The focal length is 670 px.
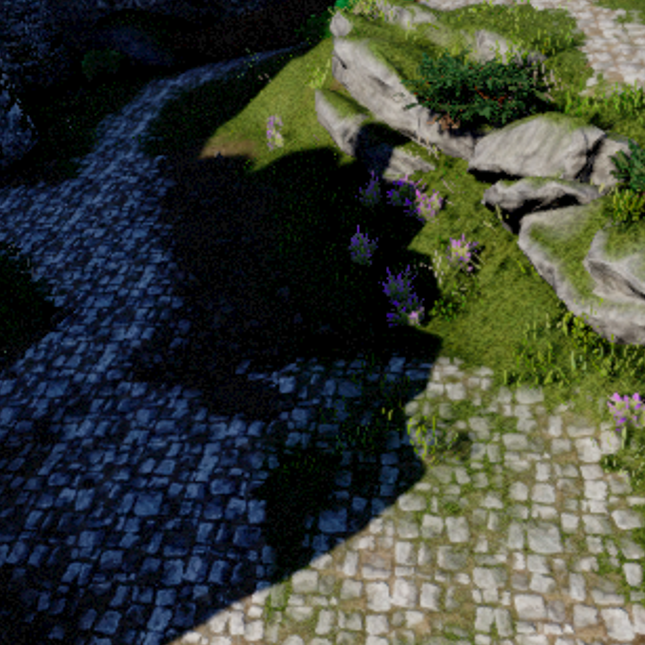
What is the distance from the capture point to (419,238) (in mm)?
15030

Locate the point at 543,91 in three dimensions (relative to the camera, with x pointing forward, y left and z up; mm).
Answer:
(16124, -4426, 4562)

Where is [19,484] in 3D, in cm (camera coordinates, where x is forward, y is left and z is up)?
(1012, 494, -262)

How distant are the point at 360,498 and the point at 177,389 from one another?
4.20 meters

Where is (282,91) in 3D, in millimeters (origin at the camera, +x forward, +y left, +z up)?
(21484, 1372, 6492)

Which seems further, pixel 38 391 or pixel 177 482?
pixel 38 391

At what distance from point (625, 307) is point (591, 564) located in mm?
4246

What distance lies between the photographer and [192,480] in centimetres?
992

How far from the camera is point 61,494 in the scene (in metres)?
9.85

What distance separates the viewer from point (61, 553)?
8.93m

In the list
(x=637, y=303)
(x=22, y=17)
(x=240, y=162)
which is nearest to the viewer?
(x=637, y=303)

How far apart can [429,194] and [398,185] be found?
3.34ft

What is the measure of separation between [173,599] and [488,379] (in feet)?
20.5

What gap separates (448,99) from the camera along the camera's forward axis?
50.3ft

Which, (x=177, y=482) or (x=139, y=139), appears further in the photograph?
(x=139, y=139)

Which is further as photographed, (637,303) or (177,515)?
(637,303)

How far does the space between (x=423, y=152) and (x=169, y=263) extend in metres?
6.24

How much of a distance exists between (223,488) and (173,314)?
5.25 m

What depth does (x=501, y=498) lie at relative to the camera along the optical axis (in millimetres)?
9502

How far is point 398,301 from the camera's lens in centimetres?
1397

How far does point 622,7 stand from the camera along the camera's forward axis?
1880 cm

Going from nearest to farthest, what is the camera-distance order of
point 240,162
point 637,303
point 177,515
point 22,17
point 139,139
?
1. point 177,515
2. point 637,303
3. point 240,162
4. point 139,139
5. point 22,17

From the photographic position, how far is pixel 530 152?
530 inches
